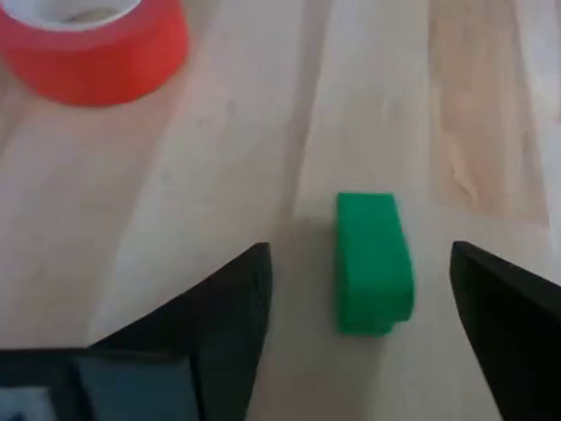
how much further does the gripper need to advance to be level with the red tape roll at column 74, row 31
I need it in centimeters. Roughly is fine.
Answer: 3 centimeters along the approach axis.
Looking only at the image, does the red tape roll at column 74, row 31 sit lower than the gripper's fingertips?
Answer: No.
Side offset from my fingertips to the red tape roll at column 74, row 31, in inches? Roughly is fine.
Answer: Just about 3 inches to the left.
